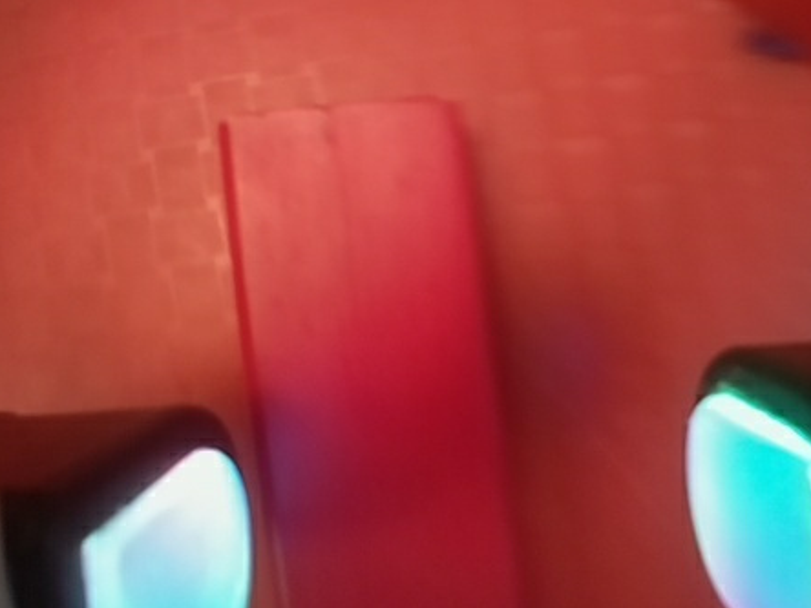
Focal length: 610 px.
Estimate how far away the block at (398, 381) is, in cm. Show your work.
Actual size ≈ 3.1 cm
Edges: (253, 400), (495, 370)
Apparent size = √((495 - 253)² + (400 - 370)²) = 244 px
Distance from the camera = focal length · actual size / apparent size = 610 · 3.1 / 244 = 7.8 cm
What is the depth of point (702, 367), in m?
0.089
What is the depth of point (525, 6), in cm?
9.1
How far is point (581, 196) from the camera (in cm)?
8.9
